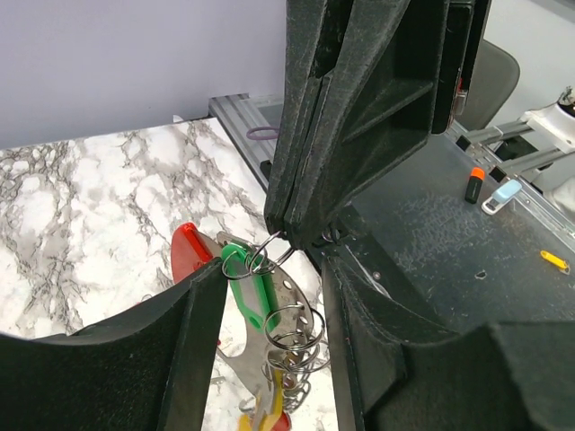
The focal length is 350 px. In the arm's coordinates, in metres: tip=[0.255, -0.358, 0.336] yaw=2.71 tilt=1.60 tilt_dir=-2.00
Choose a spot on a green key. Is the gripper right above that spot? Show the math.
Green key: pixel (254, 292)
Spot straight below the gripper: (273, 264)
Gap right in the picture ~ -0.006 m
Gap up in the picture ~ -0.003 m
Picture right, in the arm's axes = (cos(yaw), sin(yaw)) = (cos(2.71), sin(2.71)) = (-0.908, 0.418)
Picture up, in the arm's axes = (-sin(yaw), cos(yaw)) = (-0.418, -0.908)
Move = gap right * picture right + gap up * picture up = -0.006 * (-0.908, 0.418) + (-0.003) * (-0.418, -0.908) = (0.007, 0.000) m
New position = tip + move = (0.255, -0.358) + (0.007, 0.000) = (0.262, -0.358) m
Length of the move = sqrt(0.007**2 + 0.000**2) = 0.007 m
Lined up (within 0.02 m)? 0.007 < 0.02, so yes
